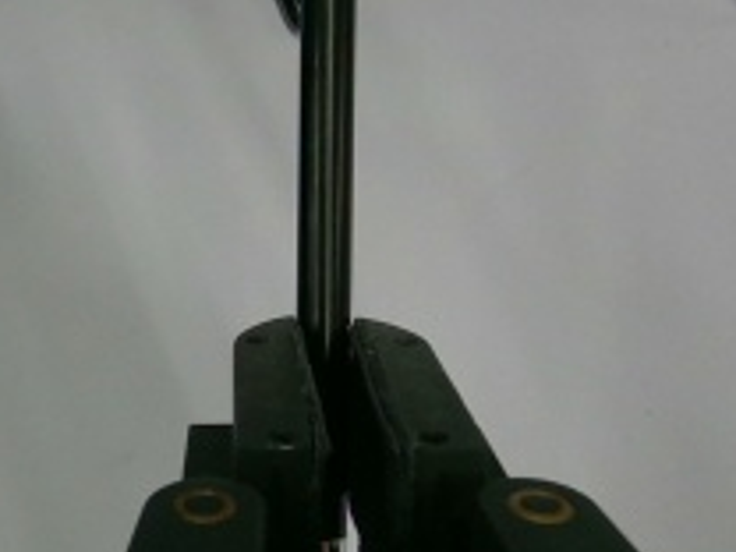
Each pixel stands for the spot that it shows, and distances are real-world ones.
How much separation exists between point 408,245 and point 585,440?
0.070 m

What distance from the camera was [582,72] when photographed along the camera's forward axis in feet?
0.787

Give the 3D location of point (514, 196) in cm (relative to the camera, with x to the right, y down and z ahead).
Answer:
(4.1, -2.2, 22.8)

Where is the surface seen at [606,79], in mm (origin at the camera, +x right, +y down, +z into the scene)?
(68, -56, 239)

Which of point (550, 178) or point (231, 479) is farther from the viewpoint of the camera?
point (550, 178)

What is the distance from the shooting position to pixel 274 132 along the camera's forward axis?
23.3 cm

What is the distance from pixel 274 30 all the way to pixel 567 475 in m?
0.157

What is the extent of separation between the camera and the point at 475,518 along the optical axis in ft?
0.237

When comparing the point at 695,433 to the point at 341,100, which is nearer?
the point at 341,100

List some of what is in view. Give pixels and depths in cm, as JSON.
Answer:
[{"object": "rod", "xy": [323, 125], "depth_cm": 8.9}]

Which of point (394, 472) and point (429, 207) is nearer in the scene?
point (394, 472)

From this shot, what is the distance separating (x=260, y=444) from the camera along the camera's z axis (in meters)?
0.074

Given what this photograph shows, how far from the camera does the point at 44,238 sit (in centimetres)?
22.2

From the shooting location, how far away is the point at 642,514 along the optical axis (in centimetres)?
20.2

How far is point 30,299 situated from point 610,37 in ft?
0.615

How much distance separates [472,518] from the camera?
0.240 ft

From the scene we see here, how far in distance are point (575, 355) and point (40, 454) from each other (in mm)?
149

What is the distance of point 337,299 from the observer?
9.2 cm
